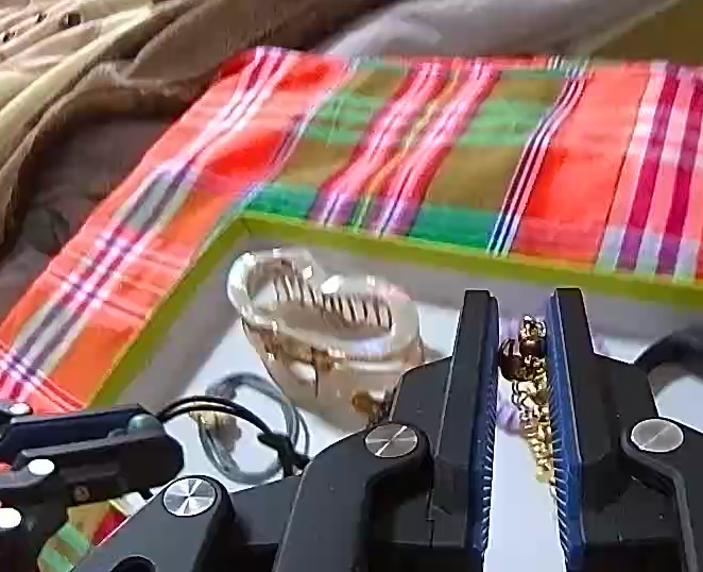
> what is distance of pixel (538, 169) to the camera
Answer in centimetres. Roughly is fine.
31 cm
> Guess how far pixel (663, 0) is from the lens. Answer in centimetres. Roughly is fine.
59 cm
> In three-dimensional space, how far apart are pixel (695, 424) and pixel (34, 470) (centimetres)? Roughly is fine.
21 cm
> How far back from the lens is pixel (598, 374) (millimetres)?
89 mm
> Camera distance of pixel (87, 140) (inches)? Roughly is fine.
21 in
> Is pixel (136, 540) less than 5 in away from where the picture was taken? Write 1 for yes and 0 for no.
1
